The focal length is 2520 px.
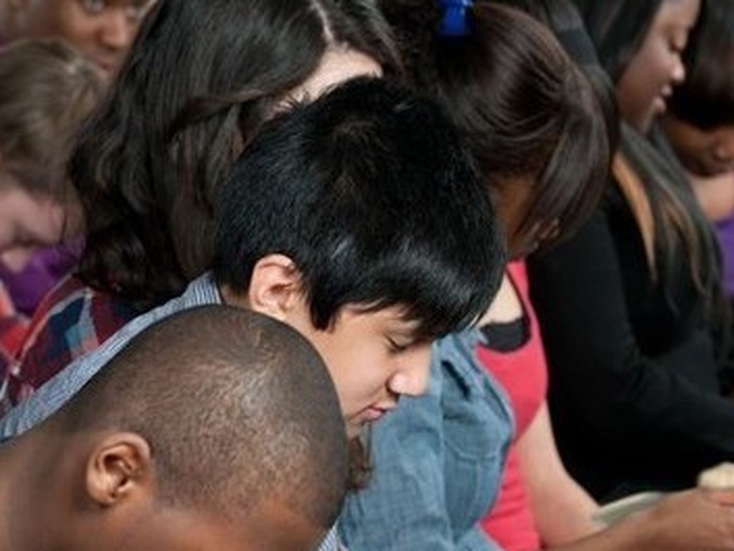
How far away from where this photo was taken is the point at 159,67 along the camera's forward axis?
255 centimetres

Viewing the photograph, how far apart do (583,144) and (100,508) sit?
42.0 inches

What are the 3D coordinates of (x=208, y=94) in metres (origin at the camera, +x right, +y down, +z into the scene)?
(-0.16, -0.18, 2.50)

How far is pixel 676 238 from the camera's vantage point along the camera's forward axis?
3.45m

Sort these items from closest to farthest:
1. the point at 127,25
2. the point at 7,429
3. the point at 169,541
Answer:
the point at 169,541
the point at 7,429
the point at 127,25

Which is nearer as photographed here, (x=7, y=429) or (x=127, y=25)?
(x=7, y=429)

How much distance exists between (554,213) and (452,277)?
0.55 m

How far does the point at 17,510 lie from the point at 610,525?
1312 millimetres

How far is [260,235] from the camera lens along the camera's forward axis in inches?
87.1

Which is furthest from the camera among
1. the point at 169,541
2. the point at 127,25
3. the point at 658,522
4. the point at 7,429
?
the point at 127,25

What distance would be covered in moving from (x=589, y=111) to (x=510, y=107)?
9cm

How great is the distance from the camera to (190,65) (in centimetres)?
252

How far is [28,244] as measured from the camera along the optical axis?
3.63 meters

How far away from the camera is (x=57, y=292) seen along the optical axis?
8.60 ft

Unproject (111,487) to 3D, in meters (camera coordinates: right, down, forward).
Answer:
(-0.18, 0.15, 1.79)

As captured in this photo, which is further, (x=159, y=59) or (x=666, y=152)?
(x=666, y=152)

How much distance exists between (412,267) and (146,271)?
41 cm

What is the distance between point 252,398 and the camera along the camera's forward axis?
181 centimetres

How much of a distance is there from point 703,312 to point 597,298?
15.8 inches

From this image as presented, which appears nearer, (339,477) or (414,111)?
(339,477)

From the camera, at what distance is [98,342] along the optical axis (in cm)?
247

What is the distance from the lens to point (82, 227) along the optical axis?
2.69m

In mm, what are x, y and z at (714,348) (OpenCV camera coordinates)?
(535, 112, 3894)
